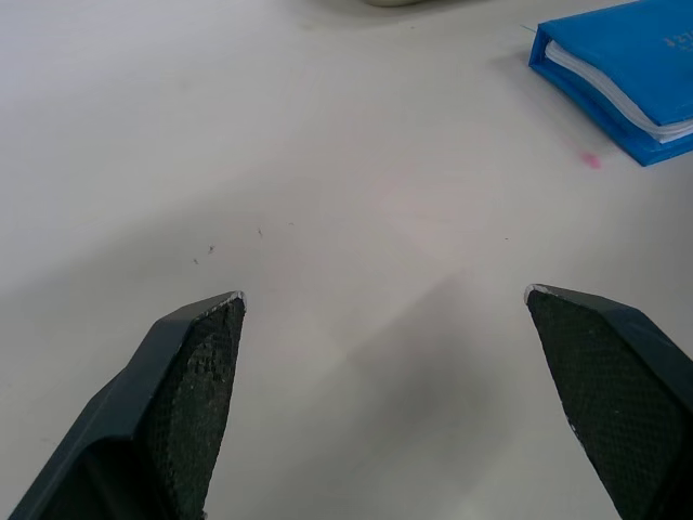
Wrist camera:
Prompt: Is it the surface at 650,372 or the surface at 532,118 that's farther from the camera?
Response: The surface at 532,118.

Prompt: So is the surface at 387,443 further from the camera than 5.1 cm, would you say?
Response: Yes.

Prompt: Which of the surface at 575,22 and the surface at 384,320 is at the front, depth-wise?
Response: The surface at 384,320.

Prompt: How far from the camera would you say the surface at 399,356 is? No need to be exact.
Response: Roughly 13 cm.

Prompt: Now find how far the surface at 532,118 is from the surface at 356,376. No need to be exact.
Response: Roughly 14 cm.

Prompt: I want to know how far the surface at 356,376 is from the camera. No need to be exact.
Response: Roughly 12 cm.

